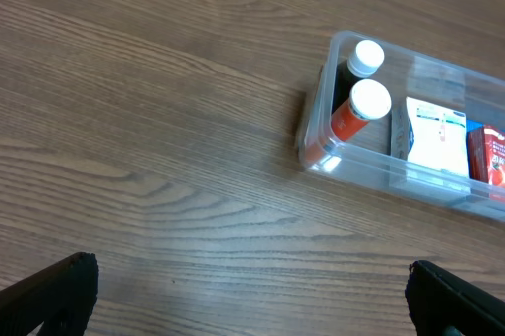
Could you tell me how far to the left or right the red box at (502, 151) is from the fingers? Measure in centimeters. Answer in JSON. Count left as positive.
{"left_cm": -28.6}
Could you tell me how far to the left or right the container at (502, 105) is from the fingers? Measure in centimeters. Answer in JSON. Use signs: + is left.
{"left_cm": -29.6}
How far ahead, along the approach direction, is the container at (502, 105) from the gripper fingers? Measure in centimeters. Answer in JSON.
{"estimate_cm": 29.7}
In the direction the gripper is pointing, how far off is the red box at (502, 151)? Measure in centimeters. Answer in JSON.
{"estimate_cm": 26.1}
